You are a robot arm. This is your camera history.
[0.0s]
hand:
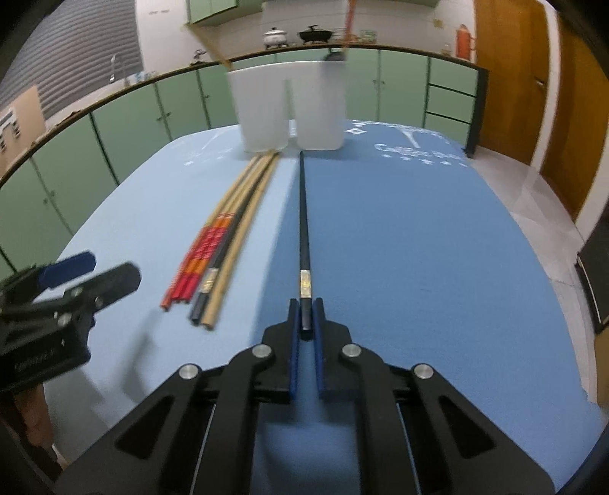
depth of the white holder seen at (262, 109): 0.8 ft
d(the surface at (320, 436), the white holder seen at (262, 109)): 1.0 ft
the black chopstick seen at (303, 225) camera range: 0.6 ft
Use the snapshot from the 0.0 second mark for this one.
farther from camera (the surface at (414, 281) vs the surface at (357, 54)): The surface at (357, 54)
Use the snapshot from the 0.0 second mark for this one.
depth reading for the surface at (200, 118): 4.9 ft
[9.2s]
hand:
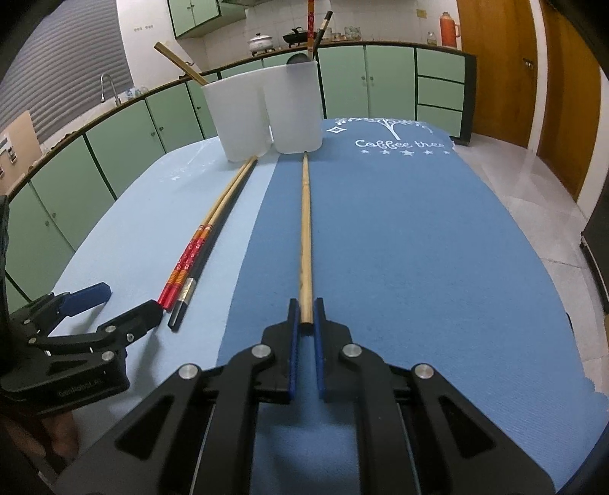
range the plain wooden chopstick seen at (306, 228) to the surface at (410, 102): 5.8 ft
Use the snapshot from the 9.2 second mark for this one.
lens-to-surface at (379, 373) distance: 0.2 ft
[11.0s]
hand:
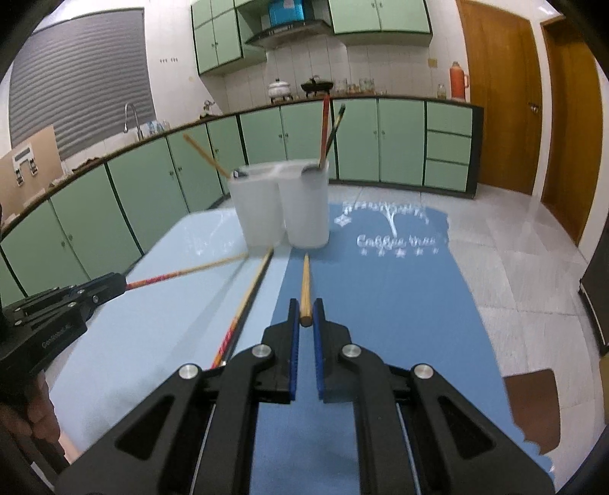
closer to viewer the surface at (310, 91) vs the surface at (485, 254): The surface at (485, 254)
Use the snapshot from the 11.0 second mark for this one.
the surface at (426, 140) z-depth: 4.7 ft
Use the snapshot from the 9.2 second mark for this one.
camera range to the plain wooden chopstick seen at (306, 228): 0.6 ft
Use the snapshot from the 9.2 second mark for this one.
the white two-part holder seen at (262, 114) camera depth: 0.9 ft
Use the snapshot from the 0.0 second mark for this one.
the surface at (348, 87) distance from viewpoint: 4.8 ft
